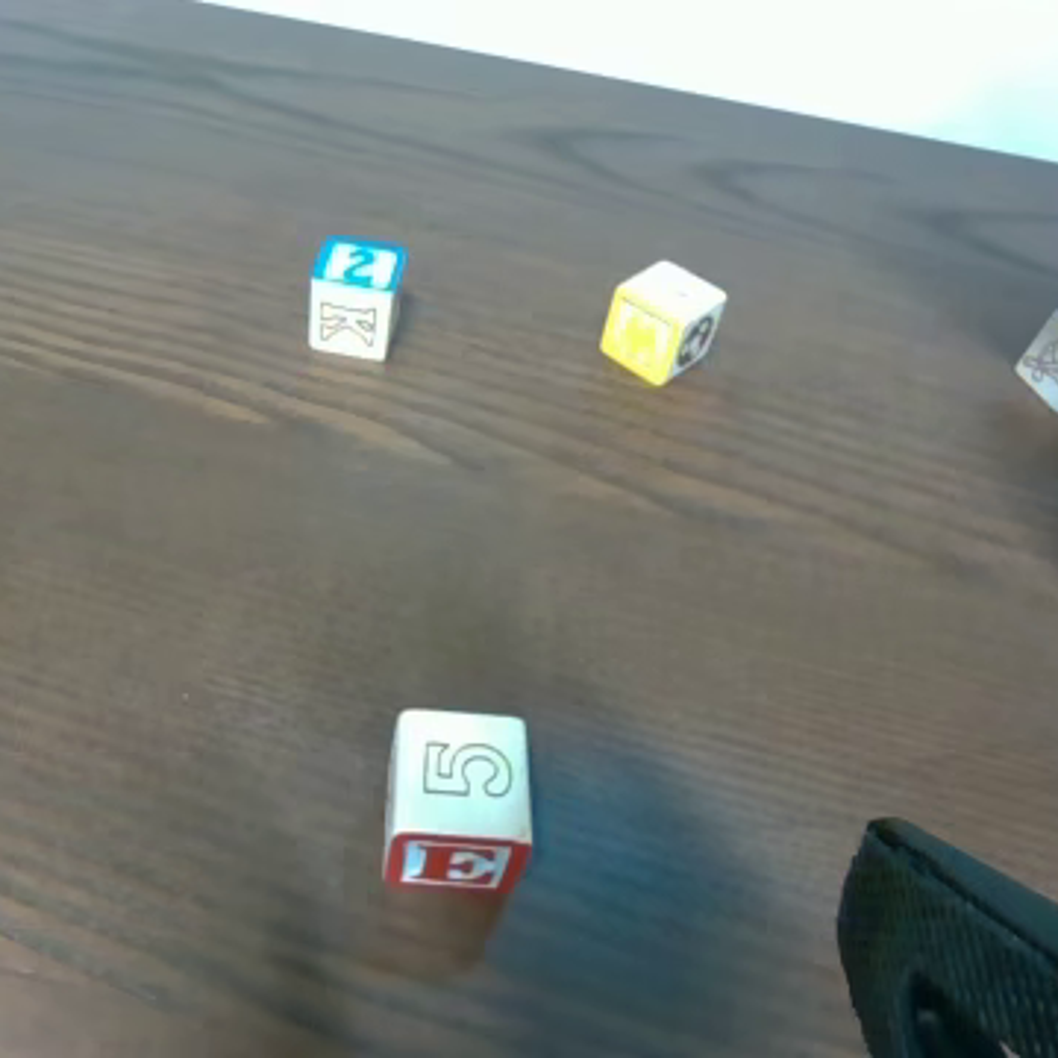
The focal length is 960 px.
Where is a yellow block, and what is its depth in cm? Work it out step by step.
Location: (642, 336)
Edge pixels: (609, 318), (674, 359)
Span in pixels = sqrt((674 - 609)**2 + (359 - 318)**2) = 77 px
Real span ~ 2.8 cm
Depth = focal length * real span / span in pixels = 960 * 2.8 / 77 = 34.9 cm
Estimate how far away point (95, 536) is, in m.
0.283
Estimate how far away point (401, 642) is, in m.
0.268
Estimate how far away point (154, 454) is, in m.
0.308
